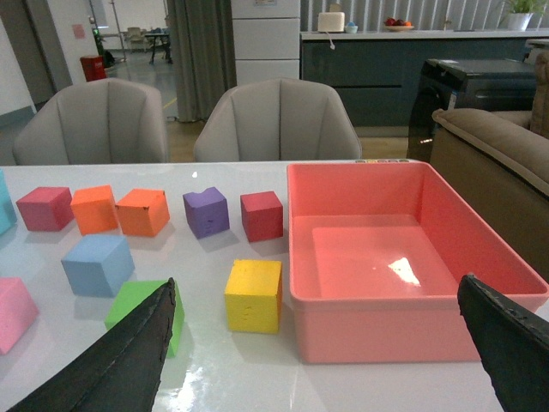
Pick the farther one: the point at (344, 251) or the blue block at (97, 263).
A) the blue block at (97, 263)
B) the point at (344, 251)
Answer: B
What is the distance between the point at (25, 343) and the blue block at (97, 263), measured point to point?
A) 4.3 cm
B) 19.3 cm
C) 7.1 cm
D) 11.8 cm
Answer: D
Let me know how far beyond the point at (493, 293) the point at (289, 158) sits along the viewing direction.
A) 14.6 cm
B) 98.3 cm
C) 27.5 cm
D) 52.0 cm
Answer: B
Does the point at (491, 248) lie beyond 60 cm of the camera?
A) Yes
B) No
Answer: B
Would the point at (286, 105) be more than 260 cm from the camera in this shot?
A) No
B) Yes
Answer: A
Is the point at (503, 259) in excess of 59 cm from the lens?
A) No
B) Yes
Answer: A
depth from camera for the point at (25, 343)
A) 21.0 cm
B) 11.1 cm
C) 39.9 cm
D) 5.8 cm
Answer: C
